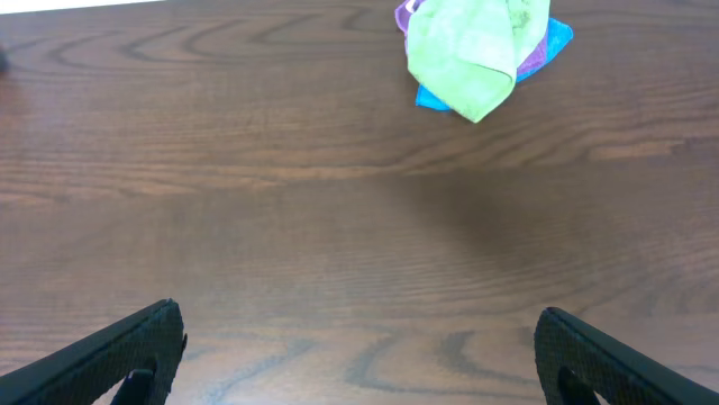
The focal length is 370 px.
> In this image, how far are the gripper's fingertips from the cloth at (470, 35)?
1: 63.4 inches 2: 17.3 inches 3: 33.2 inches 4: 121.1 inches
2
